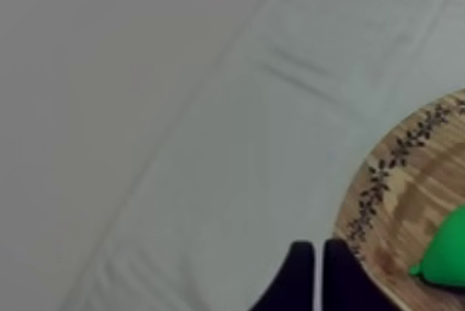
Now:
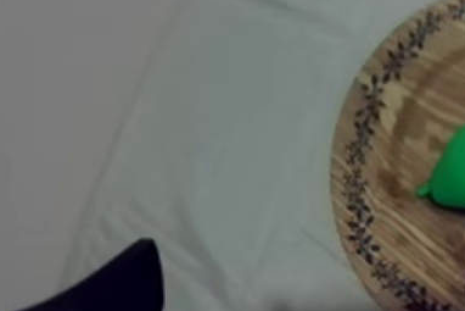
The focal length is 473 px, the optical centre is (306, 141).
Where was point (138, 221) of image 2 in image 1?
[143, 268]
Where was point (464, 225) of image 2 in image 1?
[449, 304]
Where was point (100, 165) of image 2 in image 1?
[113, 210]
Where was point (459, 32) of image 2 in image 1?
[464, 125]
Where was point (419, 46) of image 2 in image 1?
[426, 136]
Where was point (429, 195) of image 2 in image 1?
[419, 274]
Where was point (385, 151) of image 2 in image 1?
[384, 231]
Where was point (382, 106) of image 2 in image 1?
[386, 189]
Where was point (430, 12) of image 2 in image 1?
[439, 105]
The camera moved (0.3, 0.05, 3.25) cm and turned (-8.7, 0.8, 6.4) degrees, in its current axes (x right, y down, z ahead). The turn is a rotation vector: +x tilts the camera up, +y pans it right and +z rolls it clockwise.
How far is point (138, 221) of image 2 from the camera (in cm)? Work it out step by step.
Match in image 1: (143, 268)
Lens distortion: too large to triangulate
Depth ≈ 52.0 cm
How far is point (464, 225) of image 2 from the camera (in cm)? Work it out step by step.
Match in image 1: (449, 304)
Lens distortion: too large to triangulate
Depth ≈ 37.6 cm
